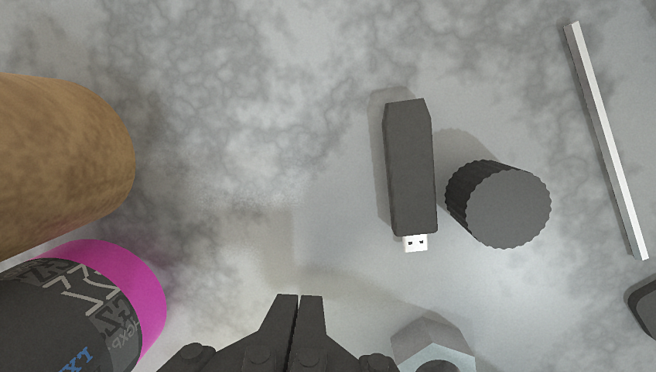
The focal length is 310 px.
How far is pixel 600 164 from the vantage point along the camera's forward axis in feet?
0.321

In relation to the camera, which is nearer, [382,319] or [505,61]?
[505,61]

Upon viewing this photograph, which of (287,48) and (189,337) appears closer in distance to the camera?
(287,48)

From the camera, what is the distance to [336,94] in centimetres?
9.6

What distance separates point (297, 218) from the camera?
106 mm

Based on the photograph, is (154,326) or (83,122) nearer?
(83,122)

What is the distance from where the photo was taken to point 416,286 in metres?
0.110

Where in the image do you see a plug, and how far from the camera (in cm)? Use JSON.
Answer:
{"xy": [410, 172], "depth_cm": 9.3}

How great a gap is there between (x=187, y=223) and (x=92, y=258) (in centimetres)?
3.1

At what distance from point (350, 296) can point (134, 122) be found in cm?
9.5

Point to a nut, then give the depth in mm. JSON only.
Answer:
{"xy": [431, 346], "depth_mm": 100}

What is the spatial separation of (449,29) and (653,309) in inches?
4.62

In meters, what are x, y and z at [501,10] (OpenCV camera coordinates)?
(0.050, -0.051, 0.089)

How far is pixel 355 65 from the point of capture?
0.309ft

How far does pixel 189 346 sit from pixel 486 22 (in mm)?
116

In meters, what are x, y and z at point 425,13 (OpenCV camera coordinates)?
(0.028, -0.050, 0.090)

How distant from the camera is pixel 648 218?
0.101 m

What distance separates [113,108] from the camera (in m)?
0.100

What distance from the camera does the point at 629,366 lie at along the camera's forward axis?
114mm

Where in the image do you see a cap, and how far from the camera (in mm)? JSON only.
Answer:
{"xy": [498, 203], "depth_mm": 84}
